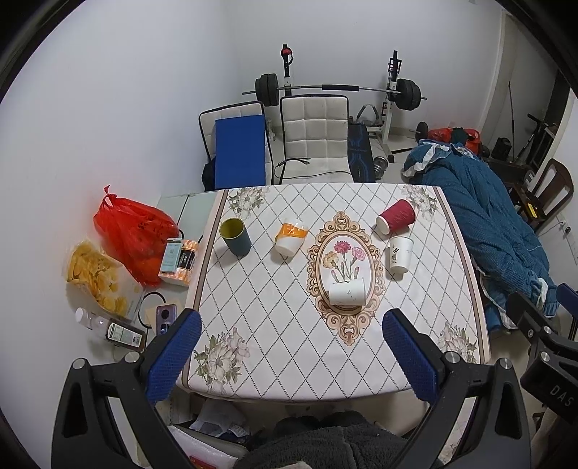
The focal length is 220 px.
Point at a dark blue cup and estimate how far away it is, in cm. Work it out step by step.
Location: (235, 237)
Edges: (225, 242), (247, 233)
Span in the image = √((247 − 225)² + (242 − 233)²) = 24 px
True span ≈ 6.6 cm
Distance = focal length × true span / span in the image = 220 × 6.6 / 24 = 60.5 cm
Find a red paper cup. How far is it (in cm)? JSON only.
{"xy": [396, 217], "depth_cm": 61.8}
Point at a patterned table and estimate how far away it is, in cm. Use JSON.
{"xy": [274, 324], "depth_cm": 54.9}
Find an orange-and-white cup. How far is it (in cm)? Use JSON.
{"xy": [290, 239], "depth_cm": 60.8}
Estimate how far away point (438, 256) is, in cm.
60.4
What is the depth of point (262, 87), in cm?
154.3
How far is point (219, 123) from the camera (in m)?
1.136
